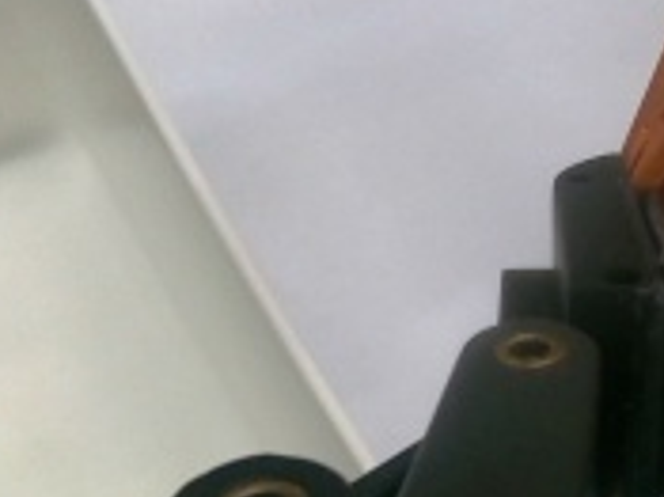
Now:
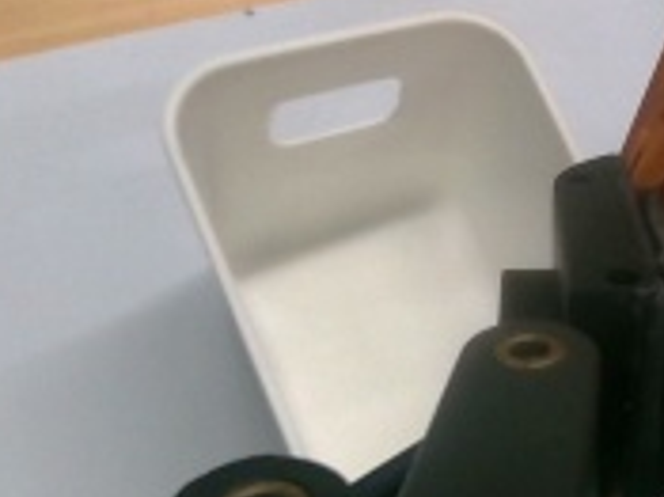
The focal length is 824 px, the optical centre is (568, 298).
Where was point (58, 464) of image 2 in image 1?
out of view
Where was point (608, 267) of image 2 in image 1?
on the gripper
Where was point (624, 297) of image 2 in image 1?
on the gripper
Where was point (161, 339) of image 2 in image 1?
out of view
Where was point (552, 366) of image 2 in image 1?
on the gripper
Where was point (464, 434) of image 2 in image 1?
on the gripper
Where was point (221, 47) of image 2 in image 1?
out of view
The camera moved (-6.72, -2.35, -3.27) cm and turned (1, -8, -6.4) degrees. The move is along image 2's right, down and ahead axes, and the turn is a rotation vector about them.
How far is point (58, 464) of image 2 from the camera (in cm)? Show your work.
Same point in image 1: out of view, so can't triangulate
Depth ≈ 24.1 cm
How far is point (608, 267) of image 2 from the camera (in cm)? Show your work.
Same point in image 1: it moves with the camera, so can't triangulate
Depth ≈ 9.4 cm
